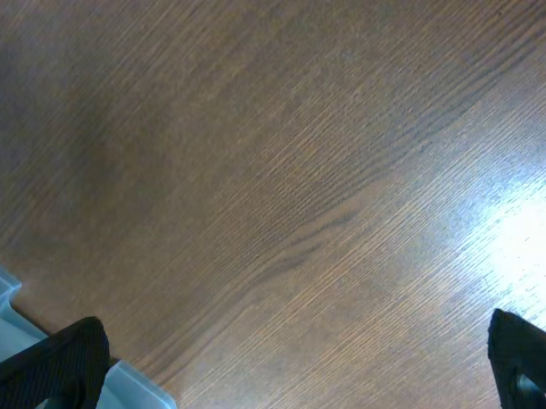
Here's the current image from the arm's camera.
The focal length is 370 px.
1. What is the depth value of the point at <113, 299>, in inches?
12.0
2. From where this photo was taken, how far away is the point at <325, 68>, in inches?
10.3
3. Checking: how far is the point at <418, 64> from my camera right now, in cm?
25.5
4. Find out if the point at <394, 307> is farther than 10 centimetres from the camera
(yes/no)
yes
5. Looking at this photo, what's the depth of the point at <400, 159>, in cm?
26.6
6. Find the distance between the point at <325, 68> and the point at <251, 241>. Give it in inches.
5.5
